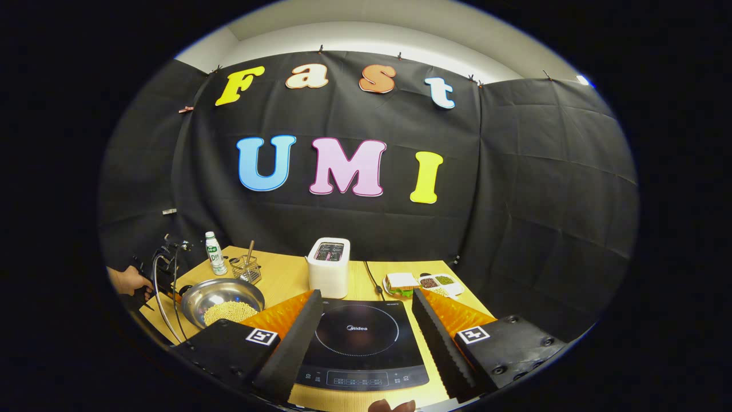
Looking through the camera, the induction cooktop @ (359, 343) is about 12 in away.
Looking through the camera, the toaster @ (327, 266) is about 20 in away.
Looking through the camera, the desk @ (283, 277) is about 26 in away.
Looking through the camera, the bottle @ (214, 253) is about 20 in away.
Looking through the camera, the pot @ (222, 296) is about 15 in away.
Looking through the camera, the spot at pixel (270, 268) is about 28 in away.
